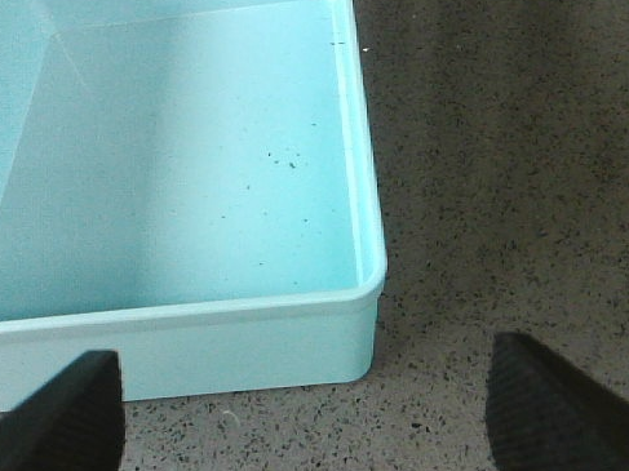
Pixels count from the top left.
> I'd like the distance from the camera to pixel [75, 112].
Close to 43.1 cm.
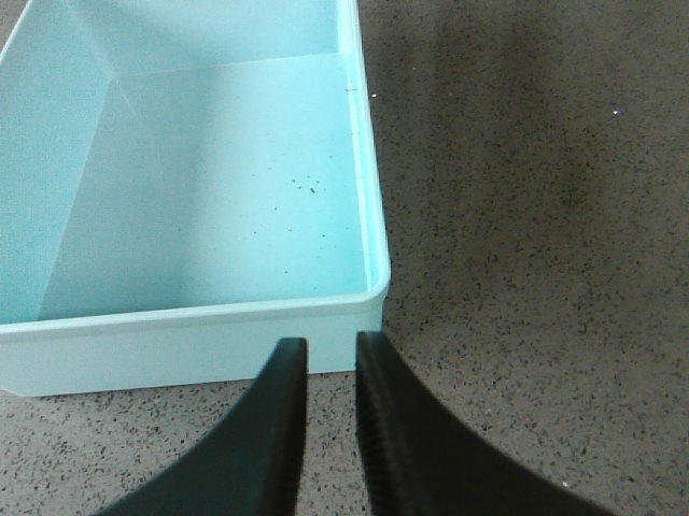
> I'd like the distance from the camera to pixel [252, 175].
Close to 39.8 cm.
